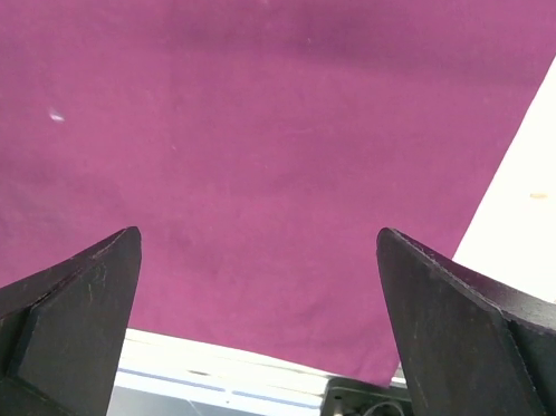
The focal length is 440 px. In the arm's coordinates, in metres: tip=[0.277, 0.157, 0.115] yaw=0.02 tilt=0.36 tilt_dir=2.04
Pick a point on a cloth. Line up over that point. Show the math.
Cloth: at (259, 87)
Spot straight below the gripper: (291, 117)
Error right in the image ≈ -0.018 m
Error up in the image ≈ 0.016 m
Image right, in the arm's axes = (cos(yaw), sin(yaw)) = (cos(0.02), sin(0.02)) = (1.000, 0.020)
Image up, in the arm's axes = (-sin(yaw), cos(yaw)) = (-0.020, 1.000)
Move = error right × image right + error up × image up = -0.018 × (1.000, 0.020) + 0.016 × (-0.020, 1.000) = (-0.018, 0.016) m
Goal = tip + move = (0.277, 0.157) + (-0.018, 0.016) = (0.259, 0.173) m
Length of the move = √((-0.018)² + 0.016²) = 0.024 m
Already lined up (within 0.02 m)? 0.024 ≥ 0.02, so no
